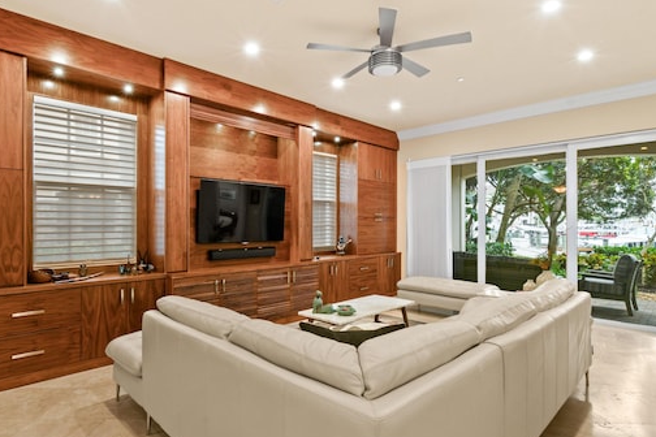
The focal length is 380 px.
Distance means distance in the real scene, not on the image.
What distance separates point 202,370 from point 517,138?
17.7 ft

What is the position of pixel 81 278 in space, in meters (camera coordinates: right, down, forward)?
(-2.17, 0.53, 3.14)

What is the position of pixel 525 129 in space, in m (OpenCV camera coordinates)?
(2.68, -1.21, 5.52)

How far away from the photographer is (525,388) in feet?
5.80

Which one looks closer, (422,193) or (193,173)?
(193,173)

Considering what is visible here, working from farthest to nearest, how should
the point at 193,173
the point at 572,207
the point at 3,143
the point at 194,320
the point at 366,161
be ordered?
the point at 366,161
the point at 572,207
the point at 193,173
the point at 3,143
the point at 194,320

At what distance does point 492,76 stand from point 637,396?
3209 mm

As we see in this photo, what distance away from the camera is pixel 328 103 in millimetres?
5132

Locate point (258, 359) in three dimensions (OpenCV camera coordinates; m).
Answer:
(-0.27, 0.54, 1.42)

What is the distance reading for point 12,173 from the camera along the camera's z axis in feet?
8.99

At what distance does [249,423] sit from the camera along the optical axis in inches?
52.9

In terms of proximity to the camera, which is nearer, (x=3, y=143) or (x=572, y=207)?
(x=3, y=143)

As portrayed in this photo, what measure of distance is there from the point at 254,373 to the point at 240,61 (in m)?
3.27

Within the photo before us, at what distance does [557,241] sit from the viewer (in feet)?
17.4

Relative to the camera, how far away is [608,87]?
4.80 metres

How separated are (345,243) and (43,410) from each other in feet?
14.0

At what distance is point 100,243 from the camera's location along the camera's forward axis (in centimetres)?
350

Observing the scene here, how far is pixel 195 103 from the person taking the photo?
4.05m

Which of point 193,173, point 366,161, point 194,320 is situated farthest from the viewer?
point 366,161

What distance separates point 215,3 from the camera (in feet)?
9.12

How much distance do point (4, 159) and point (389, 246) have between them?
207 inches

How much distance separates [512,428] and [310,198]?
12.6 feet

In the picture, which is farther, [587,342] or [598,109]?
[598,109]
